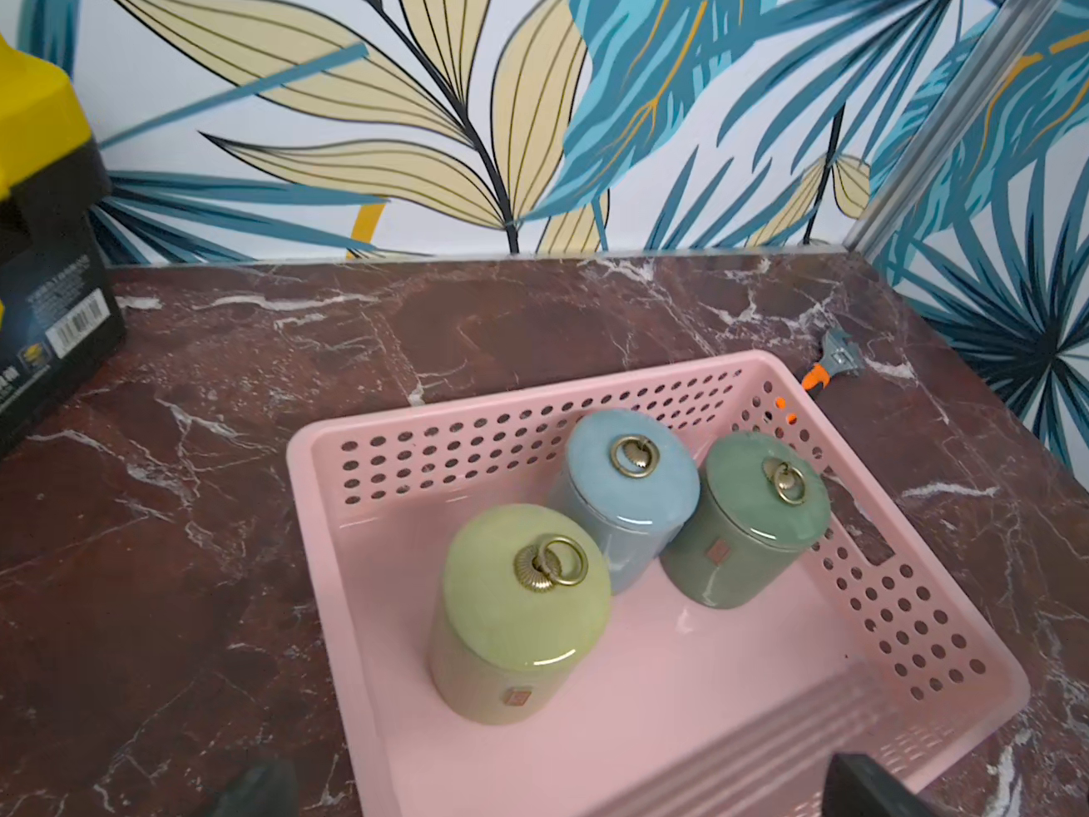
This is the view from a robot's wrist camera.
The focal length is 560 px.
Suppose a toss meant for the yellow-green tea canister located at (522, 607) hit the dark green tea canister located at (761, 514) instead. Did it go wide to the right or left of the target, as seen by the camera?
right
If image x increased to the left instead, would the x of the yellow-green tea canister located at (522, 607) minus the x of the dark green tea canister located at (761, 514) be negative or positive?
positive
